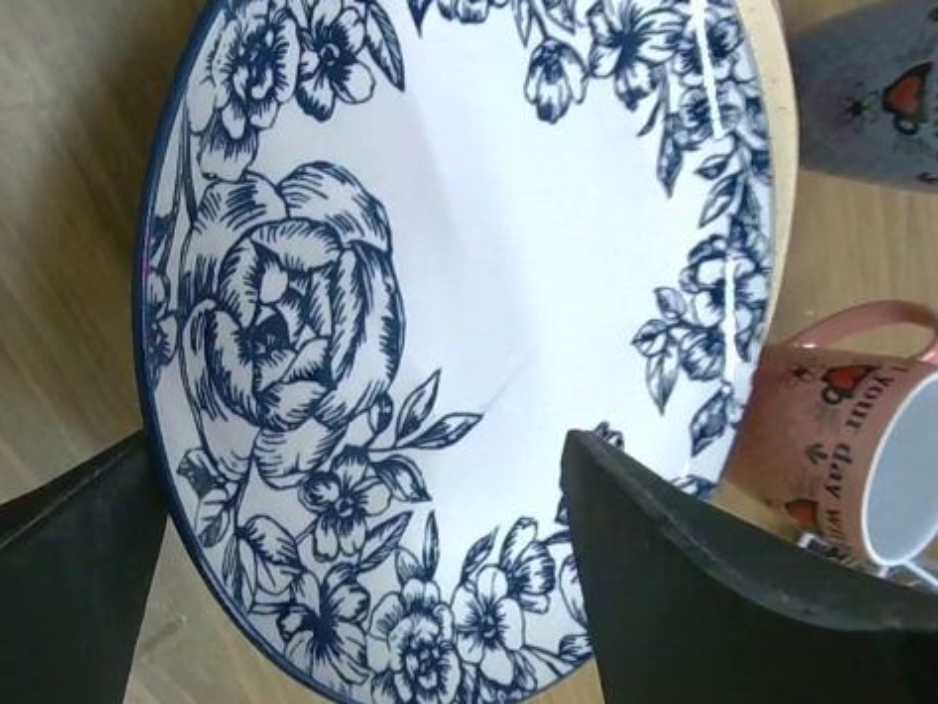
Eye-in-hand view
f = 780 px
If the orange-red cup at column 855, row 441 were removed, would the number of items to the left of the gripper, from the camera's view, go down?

no

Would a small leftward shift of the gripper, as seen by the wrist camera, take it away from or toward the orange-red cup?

away from

